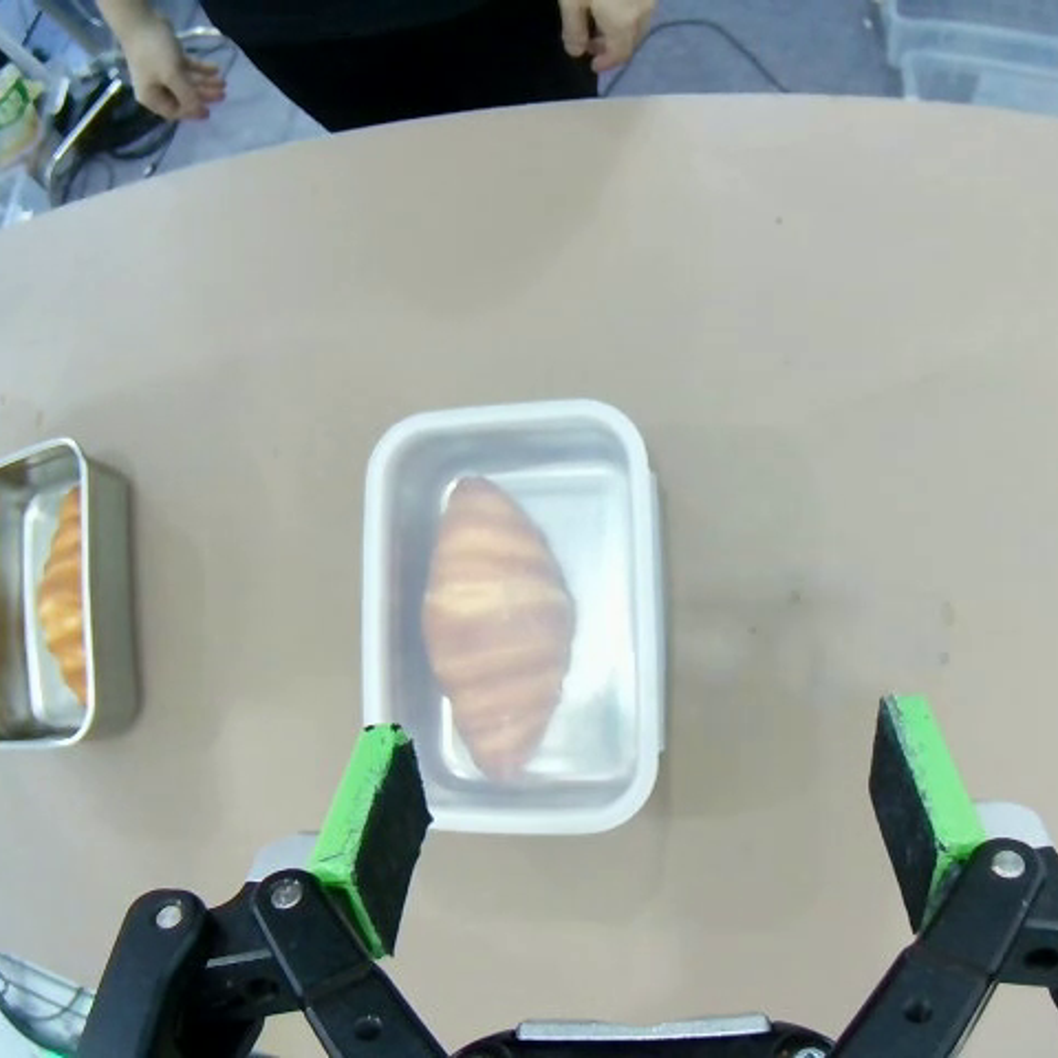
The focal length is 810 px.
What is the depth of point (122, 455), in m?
0.451
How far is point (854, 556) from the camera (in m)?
0.389
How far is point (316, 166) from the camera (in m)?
0.461
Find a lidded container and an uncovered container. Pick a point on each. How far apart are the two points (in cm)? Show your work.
Lidded container: at (514, 618), depth ≈ 36.1 cm
Uncovered container: at (54, 591), depth ≈ 39.2 cm
Gap across the image ≈ 29.1 cm
Depth gap = 39.2 − 36.1 = 3.1 cm
Total distance = √(gap across the image² + depth gap²) = √(29.1² + 3.1²) = 29.3 cm
